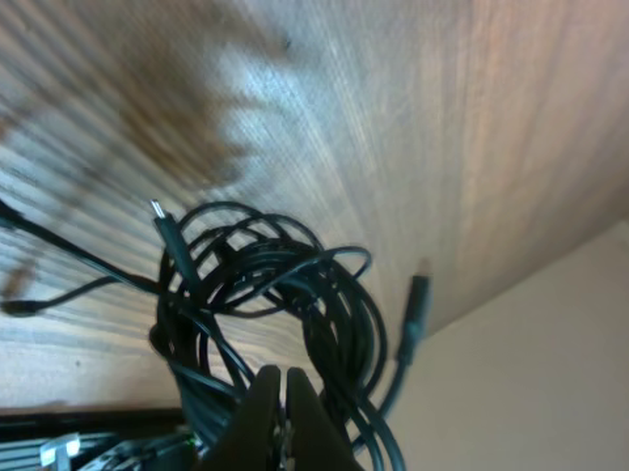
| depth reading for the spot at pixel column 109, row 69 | 0.121 m |
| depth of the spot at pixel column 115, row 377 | 0.304 m |
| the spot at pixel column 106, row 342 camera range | 0.253 m |
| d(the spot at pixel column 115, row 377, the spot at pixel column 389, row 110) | 0.265 m |
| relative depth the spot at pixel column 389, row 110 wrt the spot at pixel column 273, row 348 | -0.227 m |
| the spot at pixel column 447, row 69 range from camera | 0.202 m |
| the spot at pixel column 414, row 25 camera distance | 0.169 m |
